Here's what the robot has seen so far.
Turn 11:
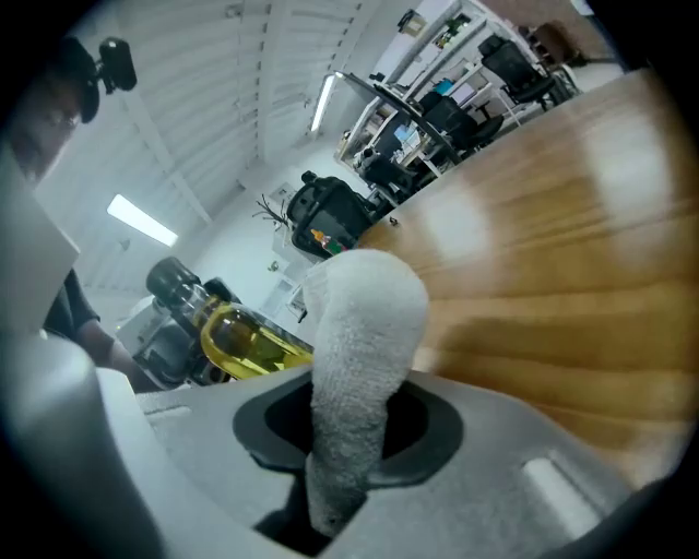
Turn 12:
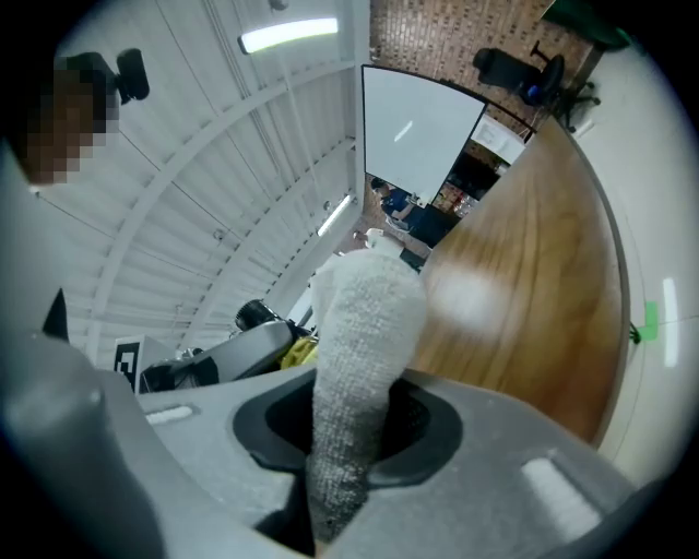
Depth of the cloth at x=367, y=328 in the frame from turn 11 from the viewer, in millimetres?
80

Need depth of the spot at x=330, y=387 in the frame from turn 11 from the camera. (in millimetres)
80

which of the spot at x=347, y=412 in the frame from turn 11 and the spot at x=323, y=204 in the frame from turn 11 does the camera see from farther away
spot at x=323, y=204 in the frame from turn 11

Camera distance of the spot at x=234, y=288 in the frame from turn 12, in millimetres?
2560

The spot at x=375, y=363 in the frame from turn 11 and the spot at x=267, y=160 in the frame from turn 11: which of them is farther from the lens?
spot at x=267, y=160 in the frame from turn 11

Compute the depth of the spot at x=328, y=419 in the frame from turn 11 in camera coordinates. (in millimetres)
79

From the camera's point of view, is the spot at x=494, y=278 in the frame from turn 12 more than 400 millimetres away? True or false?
false

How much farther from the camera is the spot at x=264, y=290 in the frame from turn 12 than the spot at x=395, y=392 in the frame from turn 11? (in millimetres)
3336

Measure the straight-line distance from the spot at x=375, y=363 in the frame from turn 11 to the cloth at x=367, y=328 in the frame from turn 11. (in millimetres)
21

